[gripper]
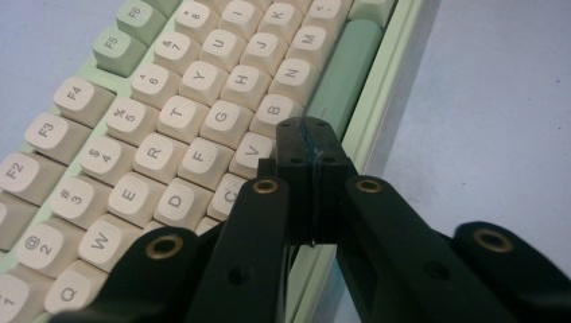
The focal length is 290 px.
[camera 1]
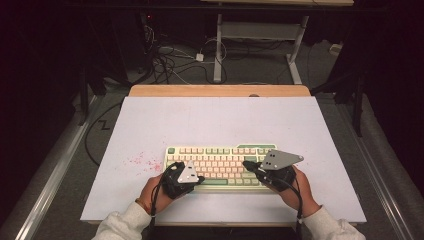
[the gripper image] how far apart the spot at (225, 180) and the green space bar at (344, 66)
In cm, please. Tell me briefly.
Roughly 6.7 centimeters.
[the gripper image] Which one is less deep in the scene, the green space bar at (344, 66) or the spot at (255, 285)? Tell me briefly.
The closer one is the spot at (255, 285).
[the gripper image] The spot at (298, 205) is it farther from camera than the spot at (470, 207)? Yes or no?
No.
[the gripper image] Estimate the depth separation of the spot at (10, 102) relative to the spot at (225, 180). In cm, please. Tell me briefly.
That's about 7.5 centimeters.
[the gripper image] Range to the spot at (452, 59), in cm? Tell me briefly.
It's roughly 14.6 centimeters from the lens.
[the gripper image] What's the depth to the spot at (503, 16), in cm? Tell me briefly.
Roughly 15.0 centimeters from the viewpoint.
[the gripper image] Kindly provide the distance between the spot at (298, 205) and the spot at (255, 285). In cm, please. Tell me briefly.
About 3.6 centimeters apart.
